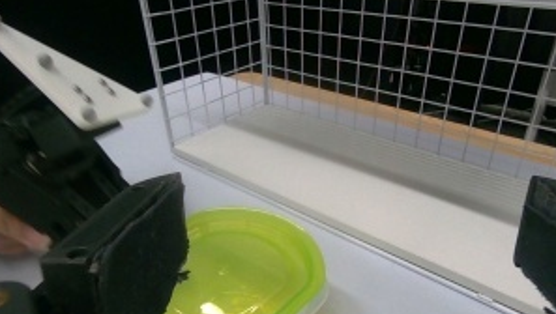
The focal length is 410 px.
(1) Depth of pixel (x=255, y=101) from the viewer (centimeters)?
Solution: 59.9
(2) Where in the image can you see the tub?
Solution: (x=236, y=281)
